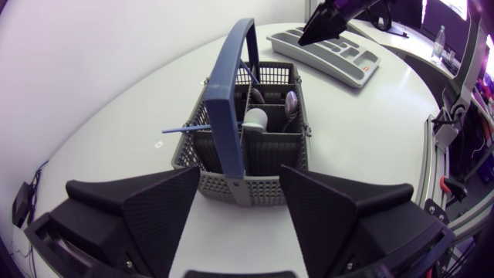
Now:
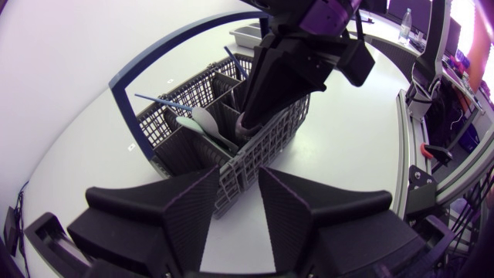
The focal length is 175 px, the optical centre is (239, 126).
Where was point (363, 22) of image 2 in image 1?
[398, 36]
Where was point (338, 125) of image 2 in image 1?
[364, 145]
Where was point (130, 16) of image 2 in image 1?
[166, 13]
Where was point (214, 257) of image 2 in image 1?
[225, 259]
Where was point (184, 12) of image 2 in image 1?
[220, 12]
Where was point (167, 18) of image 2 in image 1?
[203, 17]
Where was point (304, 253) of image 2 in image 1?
on the gripper
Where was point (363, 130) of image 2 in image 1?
[387, 152]
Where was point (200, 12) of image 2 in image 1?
[237, 13]
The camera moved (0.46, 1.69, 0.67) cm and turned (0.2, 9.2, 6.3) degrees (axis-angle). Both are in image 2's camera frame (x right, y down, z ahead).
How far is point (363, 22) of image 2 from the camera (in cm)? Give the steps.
In image 1: (398, 36)
Lens distortion: too large to triangulate
Estimated depth ≈ 93.6 cm
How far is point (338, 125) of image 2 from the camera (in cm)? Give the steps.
In image 1: (364, 145)
Lens distortion: too large to triangulate
Estimated depth ≈ 31.9 cm
